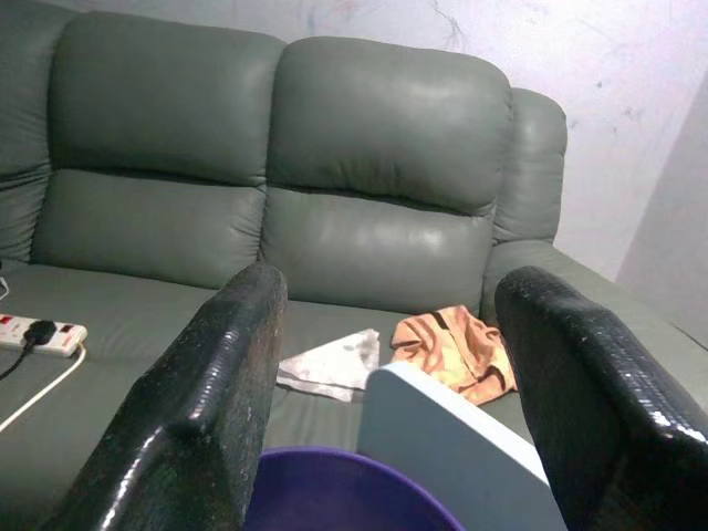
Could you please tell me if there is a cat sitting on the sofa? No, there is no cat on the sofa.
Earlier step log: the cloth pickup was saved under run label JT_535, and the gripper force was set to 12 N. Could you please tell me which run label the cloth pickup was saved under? The cloth pickup was saved under run label JT_535.
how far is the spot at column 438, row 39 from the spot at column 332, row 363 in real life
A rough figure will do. 34in.
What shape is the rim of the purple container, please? Round and curved
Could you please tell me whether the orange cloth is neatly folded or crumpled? The orange cloth is crumpled.
